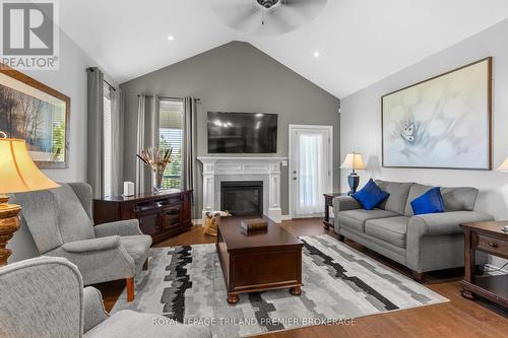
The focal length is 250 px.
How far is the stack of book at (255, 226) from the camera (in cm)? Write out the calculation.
Edge pixels: (240, 226), (267, 223)
Real span ≈ 31.5 cm
Apparent span = sqrt((267 - 240)^2 + (226 - 223)^2) = 27 px
Depth = focal length * real span / apparent span = 250 * 31.5 / 27 = 291.7 cm
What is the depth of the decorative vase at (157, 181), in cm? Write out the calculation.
Edge pixels: (158, 171), (156, 193)
Real span ≈ 38.3 cm
Apparent span = sqrt((158 - 156)^2 + (193 - 171)^2) = 22 px
Depth = focal length * real span / apparent span = 250 * 38.3 / 22 = 435.2 cm
